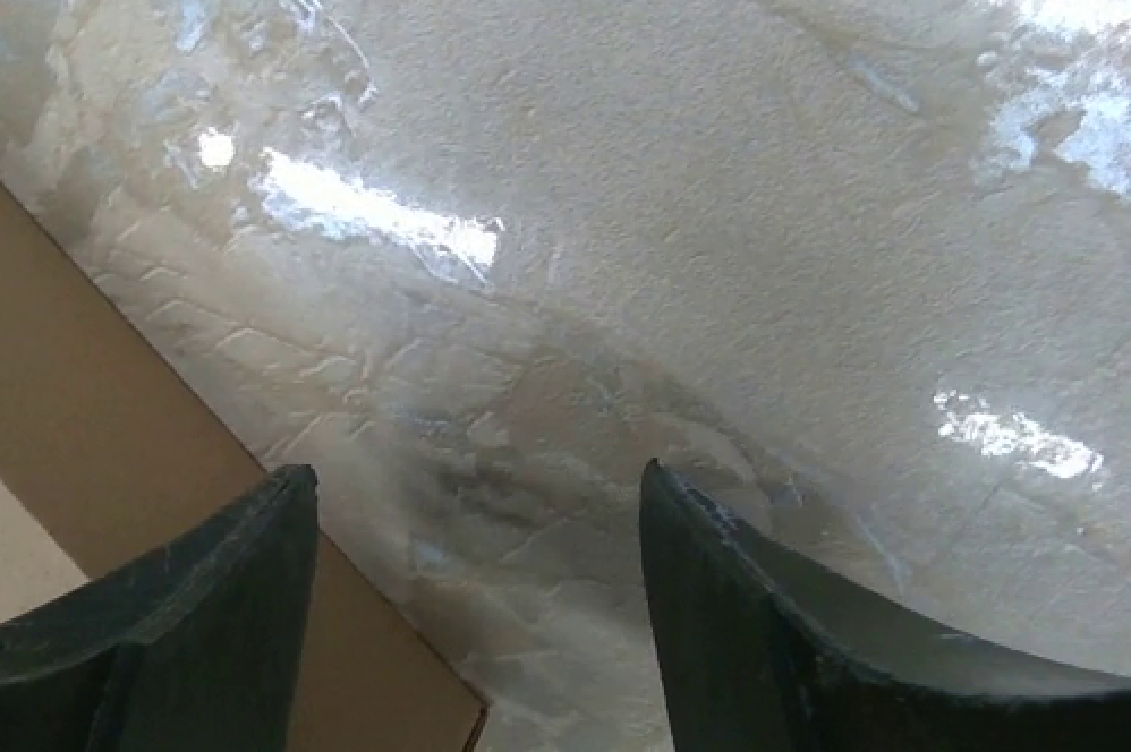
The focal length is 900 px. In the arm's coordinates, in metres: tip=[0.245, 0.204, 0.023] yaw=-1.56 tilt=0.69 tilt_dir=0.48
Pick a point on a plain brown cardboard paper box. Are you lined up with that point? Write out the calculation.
Plain brown cardboard paper box: pixel (87, 426)
Where the gripper would land if lowered vertically: (501, 455)
Offset right in the image ≈ -0.067 m
Offset up in the image ≈ 0.007 m
Image right, in the arm's axes = (cos(yaw), sin(yaw)) = (cos(-1.56), sin(-1.56)) = (0.011, -1.000)
Image up, in the arm's axes = (-sin(yaw), cos(yaw)) = (1.000, 0.011)
Move = offset right × image right + offset up × image up = -0.067 × (0.011, -1.000) + 0.007 × (1.000, 0.011) = (0.006, 0.067) m
Goal = tip + move = (0.245, 0.204) + (0.006, 0.067) = (0.251, 0.271) m
Length of the move = √(0.006² + 0.067²) = 0.067 m
Lined up (within 0.02 m)? 0.067 ≥ 0.02, so no
